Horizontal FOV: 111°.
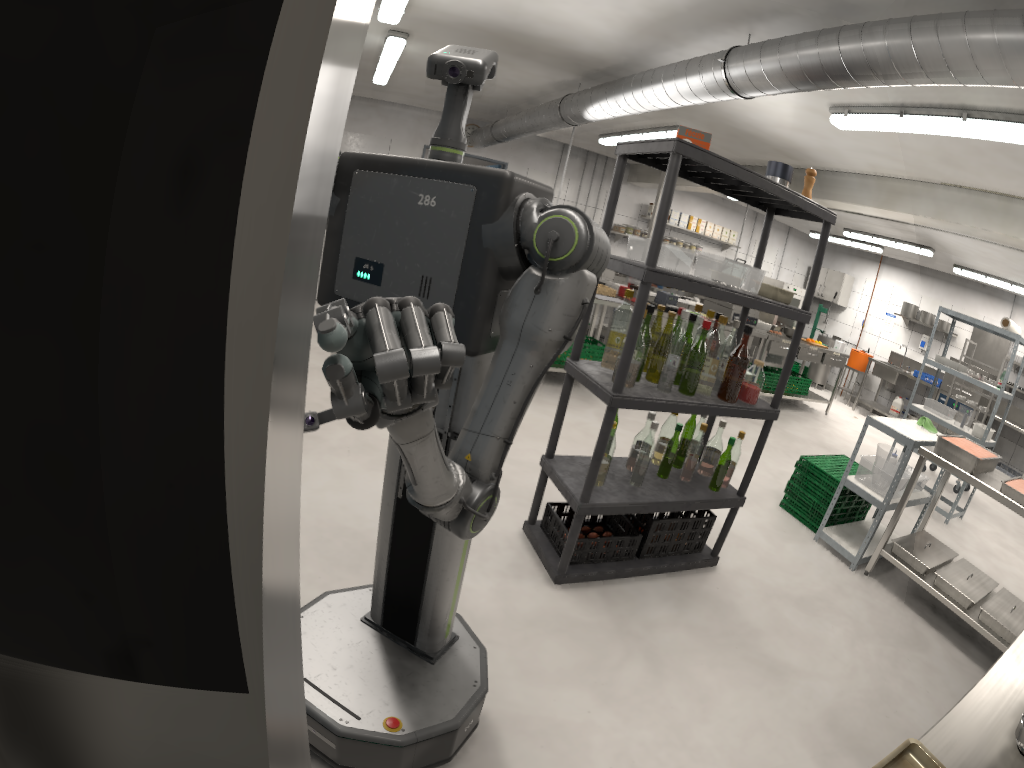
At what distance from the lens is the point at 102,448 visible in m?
0.105

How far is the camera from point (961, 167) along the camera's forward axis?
2262mm

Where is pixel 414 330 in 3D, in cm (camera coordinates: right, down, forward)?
(-6.6, -3.6, 35.0)

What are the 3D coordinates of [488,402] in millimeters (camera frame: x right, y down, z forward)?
(-35, 27, 781)

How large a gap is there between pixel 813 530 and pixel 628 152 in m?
2.663

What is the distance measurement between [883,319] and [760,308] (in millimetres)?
7432

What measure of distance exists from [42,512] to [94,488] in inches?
0.90

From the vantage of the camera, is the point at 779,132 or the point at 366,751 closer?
the point at 366,751

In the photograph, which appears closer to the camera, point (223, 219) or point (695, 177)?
point (223, 219)

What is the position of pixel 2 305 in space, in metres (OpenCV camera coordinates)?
(-0.123, -0.019, 0.084)

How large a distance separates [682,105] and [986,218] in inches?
91.66

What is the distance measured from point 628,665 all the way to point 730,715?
432 mm

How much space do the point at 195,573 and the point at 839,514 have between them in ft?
12.596

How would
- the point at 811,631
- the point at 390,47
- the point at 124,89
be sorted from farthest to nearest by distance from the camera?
the point at 390,47 > the point at 811,631 > the point at 124,89

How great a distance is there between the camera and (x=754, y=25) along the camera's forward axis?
1.806 meters

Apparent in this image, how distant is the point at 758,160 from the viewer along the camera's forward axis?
171.41 inches

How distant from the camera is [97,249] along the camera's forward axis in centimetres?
9.0

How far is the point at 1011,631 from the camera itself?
1.588 m

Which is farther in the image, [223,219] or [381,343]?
[381,343]

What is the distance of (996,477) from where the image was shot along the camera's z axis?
2.051 metres

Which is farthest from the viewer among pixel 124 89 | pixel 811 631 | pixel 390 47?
pixel 390 47

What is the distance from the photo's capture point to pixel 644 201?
23.232 ft

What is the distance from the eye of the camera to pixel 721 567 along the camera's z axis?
2.448m
